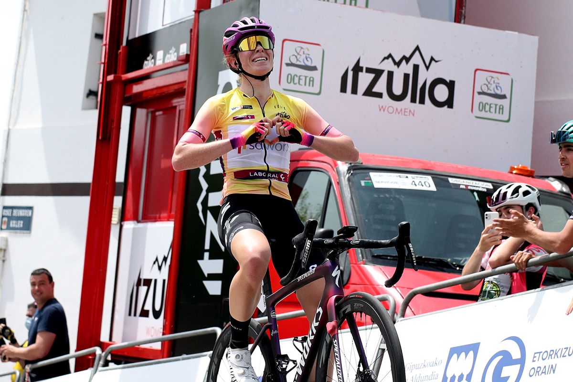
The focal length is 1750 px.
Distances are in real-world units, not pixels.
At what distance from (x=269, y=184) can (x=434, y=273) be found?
304 centimetres

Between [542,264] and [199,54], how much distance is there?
625cm

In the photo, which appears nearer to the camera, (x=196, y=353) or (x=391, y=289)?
(x=391, y=289)

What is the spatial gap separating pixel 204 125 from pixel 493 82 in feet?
24.0

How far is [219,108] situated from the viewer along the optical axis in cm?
912

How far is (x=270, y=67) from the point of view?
9148 mm

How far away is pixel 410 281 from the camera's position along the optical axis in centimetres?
1154

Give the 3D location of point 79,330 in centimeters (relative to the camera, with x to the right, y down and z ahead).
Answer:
(-208, 140, 1770)

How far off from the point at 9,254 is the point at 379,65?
14.9m

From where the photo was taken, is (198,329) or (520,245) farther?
(198,329)

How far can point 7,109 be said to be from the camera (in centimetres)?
3112

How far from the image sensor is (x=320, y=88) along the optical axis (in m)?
14.5

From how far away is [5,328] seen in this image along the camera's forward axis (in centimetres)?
1923

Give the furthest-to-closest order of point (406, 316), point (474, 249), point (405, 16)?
point (405, 16), point (474, 249), point (406, 316)

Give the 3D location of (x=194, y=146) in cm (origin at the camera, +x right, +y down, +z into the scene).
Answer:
(-45, -22, 858)

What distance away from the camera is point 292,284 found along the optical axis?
8.77 metres

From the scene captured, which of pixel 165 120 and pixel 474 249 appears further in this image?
pixel 165 120

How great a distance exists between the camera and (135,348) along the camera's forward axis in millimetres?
15977

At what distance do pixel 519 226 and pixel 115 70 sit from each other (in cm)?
944

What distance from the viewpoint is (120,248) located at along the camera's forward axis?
691 inches

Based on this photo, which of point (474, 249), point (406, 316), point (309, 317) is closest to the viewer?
point (309, 317)

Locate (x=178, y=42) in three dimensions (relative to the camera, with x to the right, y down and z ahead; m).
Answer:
(-0.98, -1.35, 15.98)

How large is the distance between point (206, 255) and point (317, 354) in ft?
20.2
